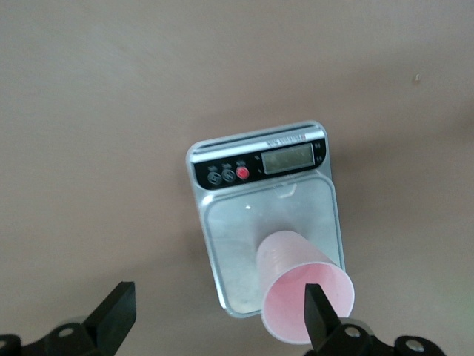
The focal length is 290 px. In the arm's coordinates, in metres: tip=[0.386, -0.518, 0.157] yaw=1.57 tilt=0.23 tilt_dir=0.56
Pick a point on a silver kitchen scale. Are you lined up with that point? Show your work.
Silver kitchen scale: at (237, 245)
Going straight down, the gripper lands at: (212, 206)
Gap right in the picture ≈ 0.025 m
Gap up in the picture ≈ -0.046 m
Picture right, in the arm's axes = (cos(yaw), sin(yaw)) = (cos(1.57), sin(1.57)) = (0.001, 1.000)
Picture up, in the arm's axes = (-sin(yaw), cos(yaw)) = (-1.000, 0.001)
Move = gap right × picture right + gap up × picture up = 0.025 × (0.001, 1.000) + (-0.046) × (-1.000, 0.001) = (0.046, 0.025) m
New position = tip + move = (0.386, -0.518) + (0.046, 0.025) = (0.432, -0.493) m
Distance to move = √(0.046² + 0.025²) = 0.052 m
Lined up (within 0.02 m)? 0.052 ≥ 0.02, so no
